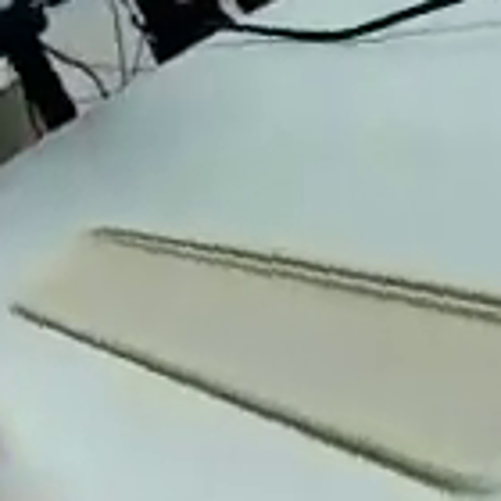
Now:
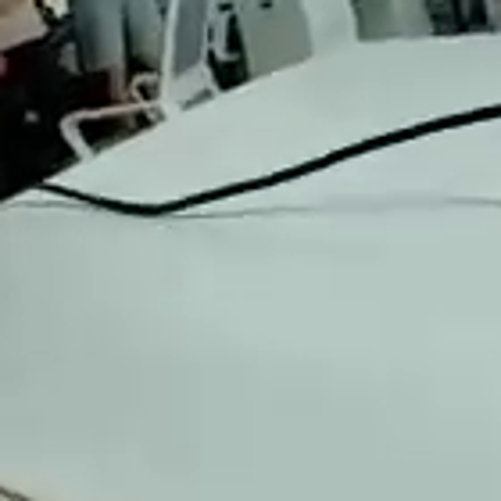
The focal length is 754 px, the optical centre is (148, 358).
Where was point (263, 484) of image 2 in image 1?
out of view
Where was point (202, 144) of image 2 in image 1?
out of view
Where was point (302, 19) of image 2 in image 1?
out of view
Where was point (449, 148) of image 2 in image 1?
out of view
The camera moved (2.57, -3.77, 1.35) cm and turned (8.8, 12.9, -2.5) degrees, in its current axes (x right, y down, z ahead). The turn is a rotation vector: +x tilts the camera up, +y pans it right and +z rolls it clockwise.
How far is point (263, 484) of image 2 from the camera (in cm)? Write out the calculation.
Same point in image 1: out of view, so can't triangulate
Estimated depth ≈ 20.9 cm
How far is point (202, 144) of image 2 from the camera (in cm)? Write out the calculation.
Same point in image 1: out of view, so can't triangulate
Estimated depth ≈ 59.4 cm
